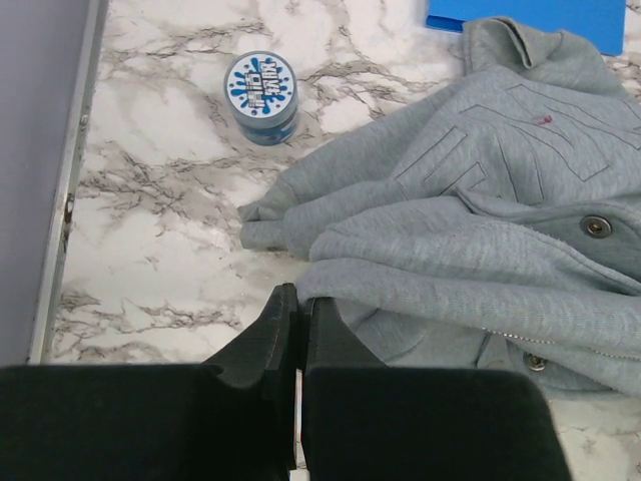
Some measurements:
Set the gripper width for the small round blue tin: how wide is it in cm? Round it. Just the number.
6
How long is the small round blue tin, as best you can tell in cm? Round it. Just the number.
9
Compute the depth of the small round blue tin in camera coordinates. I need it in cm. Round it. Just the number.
34
